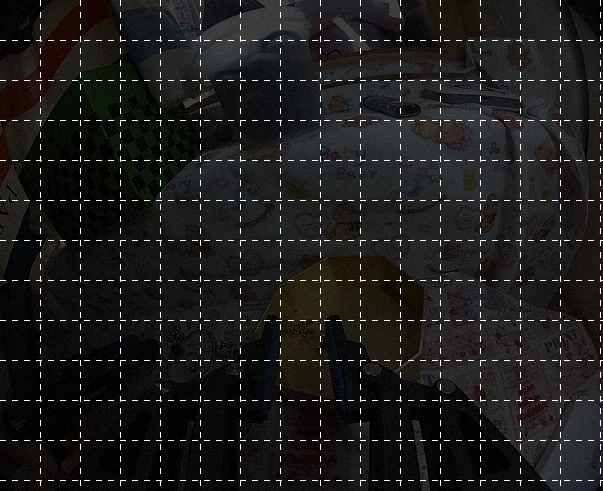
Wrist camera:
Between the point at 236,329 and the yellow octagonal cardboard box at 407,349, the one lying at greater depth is the point at 236,329.
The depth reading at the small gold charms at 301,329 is 193 mm.
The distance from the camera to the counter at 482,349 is 137 mm.
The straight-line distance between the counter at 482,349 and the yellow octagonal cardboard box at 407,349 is 66 mm.
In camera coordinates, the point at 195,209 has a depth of 185 mm.
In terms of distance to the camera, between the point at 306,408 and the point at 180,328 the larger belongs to the point at 180,328.
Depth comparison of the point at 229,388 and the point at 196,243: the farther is the point at 196,243.
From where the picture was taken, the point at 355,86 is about 205 mm away.
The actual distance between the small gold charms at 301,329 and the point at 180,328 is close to 147 mm.
